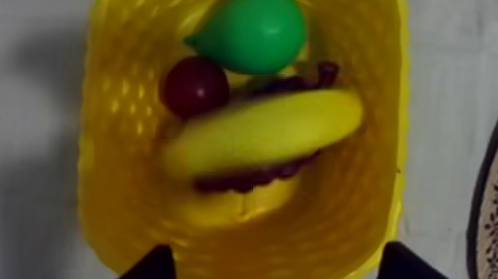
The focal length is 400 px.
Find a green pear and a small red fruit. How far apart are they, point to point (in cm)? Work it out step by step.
Green pear: pixel (255, 29), depth ≈ 26.7 cm
Small red fruit: pixel (194, 86), depth ≈ 28.0 cm
Gap across the image ≈ 5.9 cm
Depth gap = 28.0 - 26.7 = 1.3 cm
Total distance = √(gap across the image² + depth gap²) = √(5.9² + 1.3²) = 6.0 cm
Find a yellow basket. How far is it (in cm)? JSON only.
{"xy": [111, 198], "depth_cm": 23.6}
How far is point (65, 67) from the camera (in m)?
0.334
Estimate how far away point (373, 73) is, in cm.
25.0
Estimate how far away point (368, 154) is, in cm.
25.0
